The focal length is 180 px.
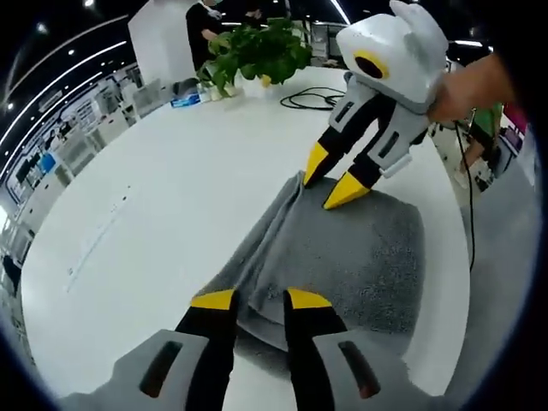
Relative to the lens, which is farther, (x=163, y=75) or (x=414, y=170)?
(x=163, y=75)

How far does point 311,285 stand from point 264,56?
0.568 m

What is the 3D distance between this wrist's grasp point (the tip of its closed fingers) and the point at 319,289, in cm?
4.5

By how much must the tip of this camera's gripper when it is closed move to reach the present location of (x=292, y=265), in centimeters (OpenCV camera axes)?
(2.2, -0.5, 1.8)

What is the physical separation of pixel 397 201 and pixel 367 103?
11.1cm

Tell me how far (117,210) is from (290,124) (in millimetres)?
408

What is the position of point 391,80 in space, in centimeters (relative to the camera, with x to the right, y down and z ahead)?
(8.9, -9.2, 8.3)

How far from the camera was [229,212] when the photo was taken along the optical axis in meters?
0.229

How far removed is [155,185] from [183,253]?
0.563 feet

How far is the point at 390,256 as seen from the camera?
0.134 metres

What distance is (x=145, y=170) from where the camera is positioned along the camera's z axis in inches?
13.02

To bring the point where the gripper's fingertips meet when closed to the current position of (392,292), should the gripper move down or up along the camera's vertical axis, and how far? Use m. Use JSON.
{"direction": "down", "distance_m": 0.019}

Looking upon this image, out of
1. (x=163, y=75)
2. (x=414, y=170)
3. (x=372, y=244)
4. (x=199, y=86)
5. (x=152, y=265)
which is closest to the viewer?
(x=372, y=244)

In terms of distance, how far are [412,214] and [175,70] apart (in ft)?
10.697

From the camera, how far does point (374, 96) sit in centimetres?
12.4

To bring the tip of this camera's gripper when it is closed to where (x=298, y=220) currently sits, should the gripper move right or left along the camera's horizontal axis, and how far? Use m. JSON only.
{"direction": "right", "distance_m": 0.031}

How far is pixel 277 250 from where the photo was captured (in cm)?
14.8

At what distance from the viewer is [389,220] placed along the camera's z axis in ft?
0.511

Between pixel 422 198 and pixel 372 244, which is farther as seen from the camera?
pixel 422 198

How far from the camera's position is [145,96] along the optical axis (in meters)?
1.660

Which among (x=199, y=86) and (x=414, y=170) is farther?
(x=199, y=86)

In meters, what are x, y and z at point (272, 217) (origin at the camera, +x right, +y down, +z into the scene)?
(0.004, 0.009, 0.182)

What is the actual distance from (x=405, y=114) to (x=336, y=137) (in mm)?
76

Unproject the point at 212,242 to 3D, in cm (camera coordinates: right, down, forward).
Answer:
(-6.4, 3.9, 20.2)

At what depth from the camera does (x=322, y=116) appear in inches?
15.92

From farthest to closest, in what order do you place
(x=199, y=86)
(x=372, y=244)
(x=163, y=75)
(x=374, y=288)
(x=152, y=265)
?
(x=163, y=75) → (x=199, y=86) → (x=152, y=265) → (x=372, y=244) → (x=374, y=288)

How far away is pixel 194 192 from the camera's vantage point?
0.262m
